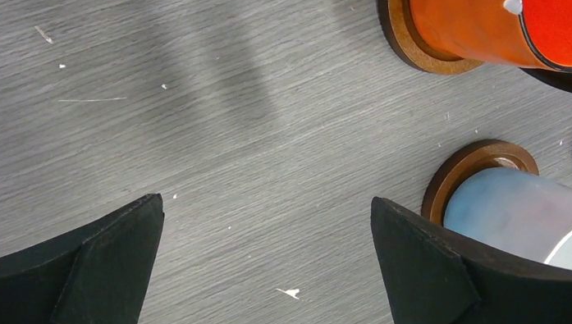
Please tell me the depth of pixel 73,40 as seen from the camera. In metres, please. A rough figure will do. Approximately 0.19m
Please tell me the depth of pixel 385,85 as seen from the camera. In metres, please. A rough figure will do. Approximately 0.25m
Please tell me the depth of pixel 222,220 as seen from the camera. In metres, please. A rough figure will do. Approximately 0.25m
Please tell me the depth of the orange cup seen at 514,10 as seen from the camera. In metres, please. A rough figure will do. Approximately 0.16m
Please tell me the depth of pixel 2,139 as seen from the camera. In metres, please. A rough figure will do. Approximately 0.20m
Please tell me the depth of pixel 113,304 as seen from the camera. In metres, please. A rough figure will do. Approximately 0.10m
